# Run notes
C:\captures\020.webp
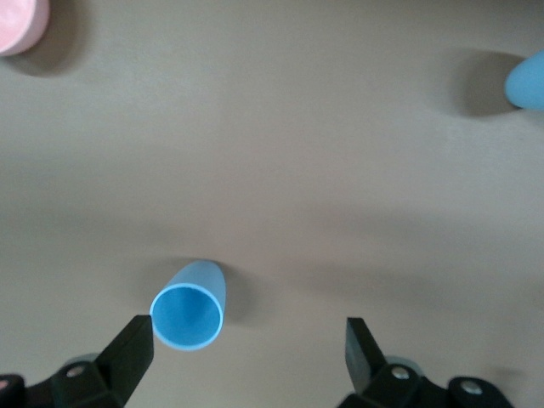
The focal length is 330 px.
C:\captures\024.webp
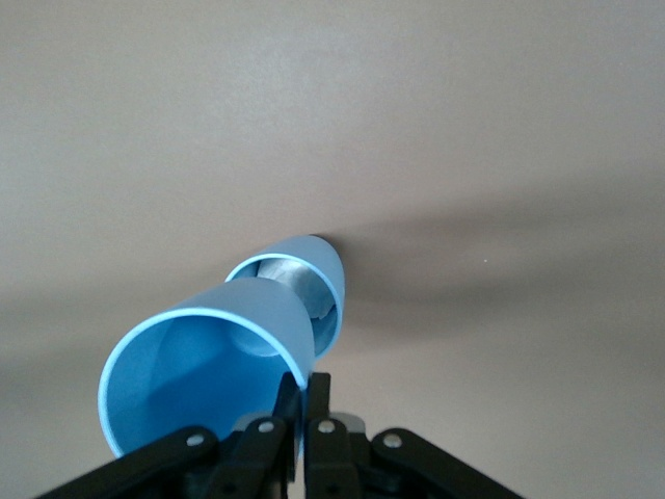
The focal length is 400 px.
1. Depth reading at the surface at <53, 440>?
449 mm.
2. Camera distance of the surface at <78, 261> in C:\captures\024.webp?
382 mm.
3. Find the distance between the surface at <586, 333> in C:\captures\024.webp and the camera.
337 mm.
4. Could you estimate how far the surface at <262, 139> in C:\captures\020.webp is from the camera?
415 mm.
